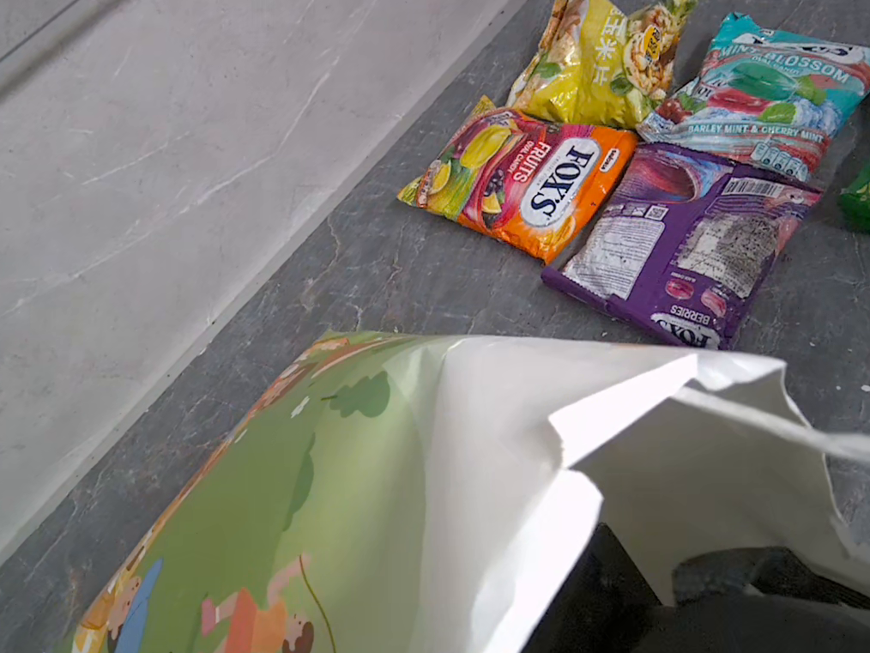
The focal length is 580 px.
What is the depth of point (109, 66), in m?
0.403
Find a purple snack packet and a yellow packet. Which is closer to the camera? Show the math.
Purple snack packet: at (672, 263), depth: about 38.1 cm
Yellow packet: at (597, 77), depth: about 48.4 cm
Depths: 38.1 < 48.4
Closer to the camera: purple snack packet
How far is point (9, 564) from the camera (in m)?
0.445
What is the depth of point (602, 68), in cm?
48.1
